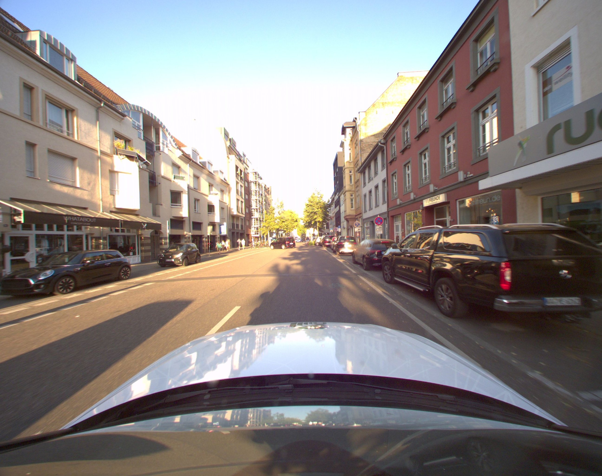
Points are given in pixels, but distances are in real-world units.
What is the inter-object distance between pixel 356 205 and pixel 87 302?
97.7 ft

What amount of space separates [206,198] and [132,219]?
1259 centimetres

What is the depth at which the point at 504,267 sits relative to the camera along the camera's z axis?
3.31 meters

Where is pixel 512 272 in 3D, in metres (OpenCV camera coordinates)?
(2.94, 0.49, 3.19)

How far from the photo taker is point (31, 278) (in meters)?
7.25

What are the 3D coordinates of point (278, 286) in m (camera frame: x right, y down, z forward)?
(-0.85, 1.55, 7.14)

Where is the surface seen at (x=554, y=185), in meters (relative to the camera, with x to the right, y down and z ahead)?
(6.42, -1.30, 5.80)

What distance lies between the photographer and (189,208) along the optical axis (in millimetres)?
24771

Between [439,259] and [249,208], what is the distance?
1917 inches

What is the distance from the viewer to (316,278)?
8225mm

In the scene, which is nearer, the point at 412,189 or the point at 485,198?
the point at 485,198

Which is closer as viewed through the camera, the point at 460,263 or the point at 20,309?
the point at 460,263

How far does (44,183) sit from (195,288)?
36.1 ft

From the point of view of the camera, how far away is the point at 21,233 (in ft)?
34.3

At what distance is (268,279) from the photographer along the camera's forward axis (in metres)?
8.46

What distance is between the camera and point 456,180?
1040 centimetres

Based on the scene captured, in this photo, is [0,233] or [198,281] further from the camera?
[0,233]

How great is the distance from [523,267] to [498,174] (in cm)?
460

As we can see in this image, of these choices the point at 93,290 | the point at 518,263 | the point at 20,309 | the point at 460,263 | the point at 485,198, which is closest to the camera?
the point at 518,263

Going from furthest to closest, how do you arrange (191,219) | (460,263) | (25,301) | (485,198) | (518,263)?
(191,219) > (485,198) > (25,301) > (460,263) > (518,263)

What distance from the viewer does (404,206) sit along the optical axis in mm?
16097

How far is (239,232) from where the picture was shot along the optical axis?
140 feet

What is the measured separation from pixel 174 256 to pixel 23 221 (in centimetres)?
646
